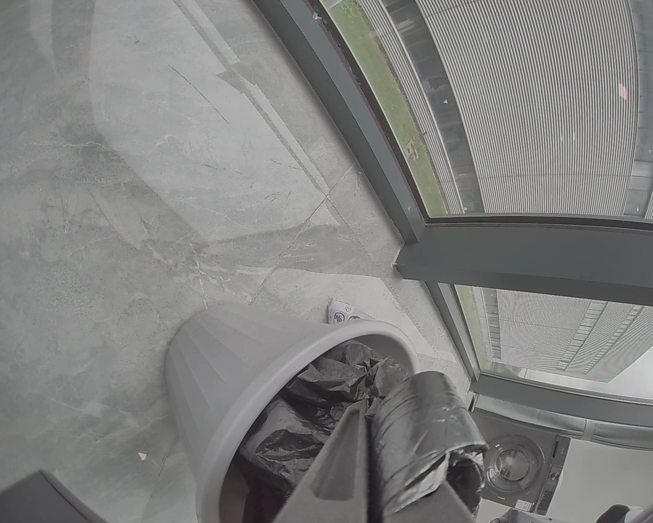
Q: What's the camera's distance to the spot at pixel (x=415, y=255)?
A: Approximately 58.0cm.
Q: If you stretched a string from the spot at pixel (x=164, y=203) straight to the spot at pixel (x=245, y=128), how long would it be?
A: About 15.7cm, straight-line.
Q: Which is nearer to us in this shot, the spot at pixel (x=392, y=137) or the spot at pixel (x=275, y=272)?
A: The spot at pixel (x=275, y=272) is in front.
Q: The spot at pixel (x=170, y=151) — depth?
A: The camera is 26.9cm from the spot at pixel (x=170, y=151).
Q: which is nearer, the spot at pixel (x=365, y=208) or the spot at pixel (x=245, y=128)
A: The spot at pixel (x=245, y=128) is in front.
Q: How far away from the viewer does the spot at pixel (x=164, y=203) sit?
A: 27.1cm.
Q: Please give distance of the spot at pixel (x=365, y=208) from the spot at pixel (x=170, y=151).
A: ~37.7cm
